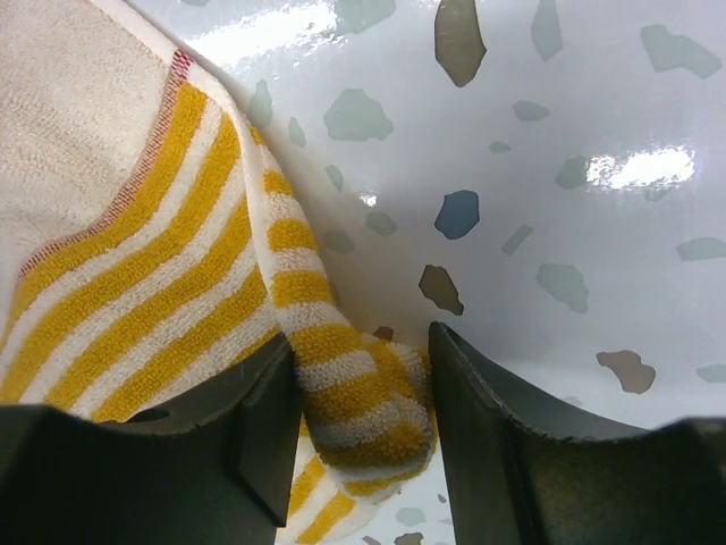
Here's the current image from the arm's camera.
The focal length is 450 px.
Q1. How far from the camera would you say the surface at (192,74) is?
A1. 13.3 cm

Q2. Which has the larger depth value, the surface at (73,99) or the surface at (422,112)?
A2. the surface at (73,99)

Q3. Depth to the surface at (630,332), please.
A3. 13.2 cm

